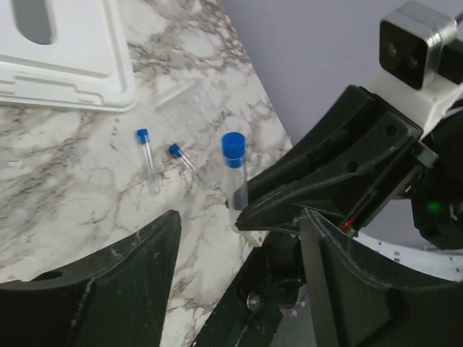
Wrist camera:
How far is the thin blue-capped tube @ <142, 133> beyond where the jaws currently end, along the gripper axis, in metres? About 0.212 meters
Is the white lid inside 0.7 meters of the manipulator's finger tips? Reply YES or NO. YES
If the gripper were to line up with the thin blue-capped tube @ <142, 133>, would it shift left or right? Left
Quick one: lateral offset from the jaws to the blue cap @ <234, 139>, in metres? Left by 0.004 meters
